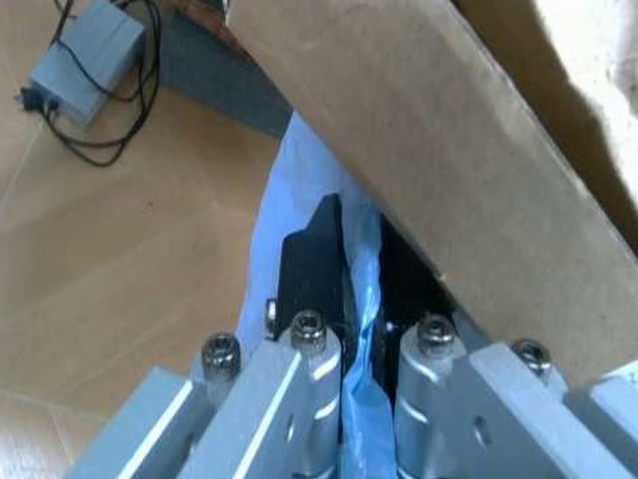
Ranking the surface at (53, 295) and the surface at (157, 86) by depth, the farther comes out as the surface at (157, 86).
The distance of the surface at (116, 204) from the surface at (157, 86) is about 26.3 cm.
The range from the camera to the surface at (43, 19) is 99.2 cm.
